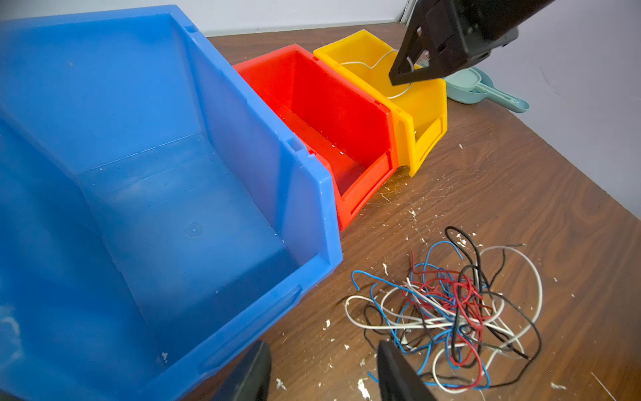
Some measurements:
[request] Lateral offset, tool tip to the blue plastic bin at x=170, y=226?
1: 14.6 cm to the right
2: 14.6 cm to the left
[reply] 2
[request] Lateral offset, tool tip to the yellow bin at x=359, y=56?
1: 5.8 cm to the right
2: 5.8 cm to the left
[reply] 1
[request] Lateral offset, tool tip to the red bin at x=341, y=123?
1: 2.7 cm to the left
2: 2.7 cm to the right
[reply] 2
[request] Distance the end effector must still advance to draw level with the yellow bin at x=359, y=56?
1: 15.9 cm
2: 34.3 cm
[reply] 2
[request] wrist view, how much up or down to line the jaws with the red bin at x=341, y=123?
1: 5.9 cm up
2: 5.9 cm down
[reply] 1
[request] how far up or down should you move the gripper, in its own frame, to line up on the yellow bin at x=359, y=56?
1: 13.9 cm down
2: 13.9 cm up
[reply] 2
